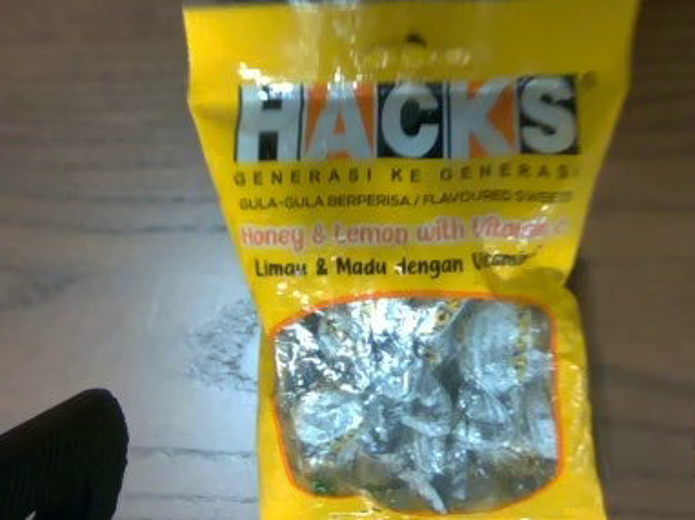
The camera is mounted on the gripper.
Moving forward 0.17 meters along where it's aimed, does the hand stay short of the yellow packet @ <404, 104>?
No
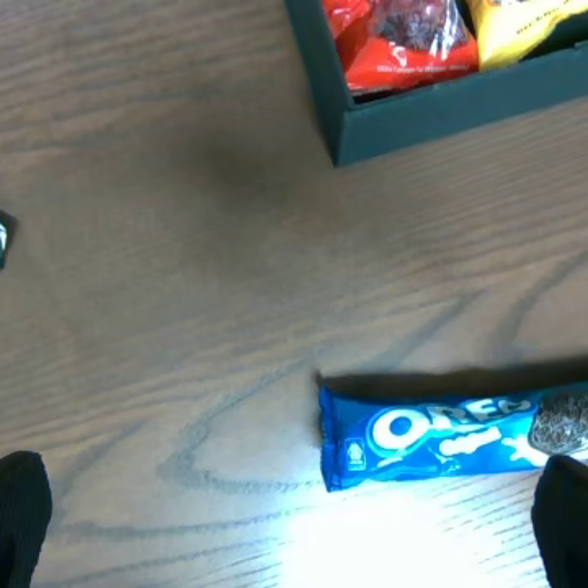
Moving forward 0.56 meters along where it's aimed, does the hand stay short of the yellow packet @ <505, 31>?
No
